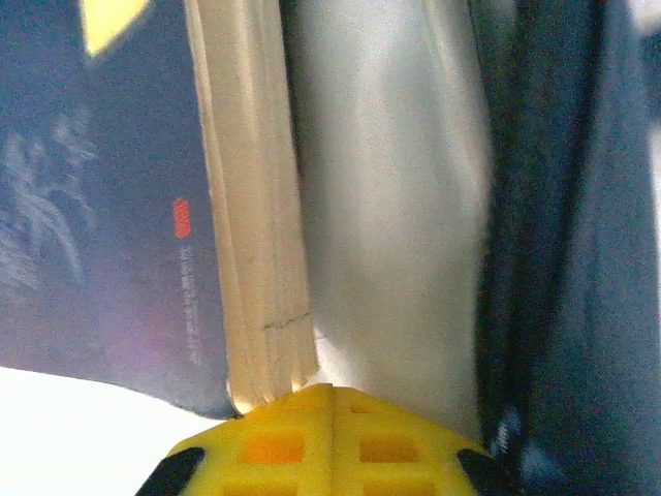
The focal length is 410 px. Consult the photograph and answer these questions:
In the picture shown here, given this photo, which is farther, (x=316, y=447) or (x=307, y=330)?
(x=307, y=330)

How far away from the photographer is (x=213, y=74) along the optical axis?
0.07m

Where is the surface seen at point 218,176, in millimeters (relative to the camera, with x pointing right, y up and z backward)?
(-21, 14, -76)

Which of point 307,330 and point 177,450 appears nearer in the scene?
point 177,450

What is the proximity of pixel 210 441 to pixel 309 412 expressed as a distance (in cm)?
1.9

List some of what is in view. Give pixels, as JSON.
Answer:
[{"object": "book", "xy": [115, 207]}]

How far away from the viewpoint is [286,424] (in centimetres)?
7.2

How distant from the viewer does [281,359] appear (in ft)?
0.27

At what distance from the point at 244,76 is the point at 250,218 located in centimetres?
2.6

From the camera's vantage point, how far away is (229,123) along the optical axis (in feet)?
0.24

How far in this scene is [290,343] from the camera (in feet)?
0.27

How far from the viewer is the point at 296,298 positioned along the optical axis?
0.09m

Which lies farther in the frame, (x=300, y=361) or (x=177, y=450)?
(x=300, y=361)

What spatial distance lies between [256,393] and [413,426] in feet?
0.10

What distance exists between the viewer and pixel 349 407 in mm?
79

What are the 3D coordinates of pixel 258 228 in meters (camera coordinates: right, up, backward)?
(-0.014, 0.004, -0.078)

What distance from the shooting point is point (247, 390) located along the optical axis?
79 mm
